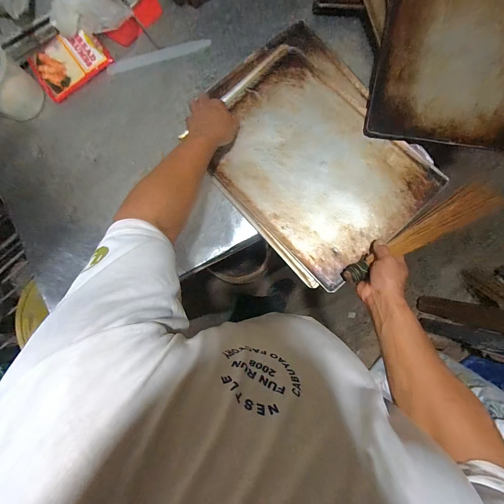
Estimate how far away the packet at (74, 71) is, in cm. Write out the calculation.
Edge pixels: (39, 84), (98, 40)
Real size ≈ 17.8 cm
Apparent size = √((98 - 39)² + (84 - 40)²) = 74 px
Focal length ≈ 250 px
Distance from the camera = focal length × real size / apparent size = 250 × 17.8 / 74 = 60.1 cm
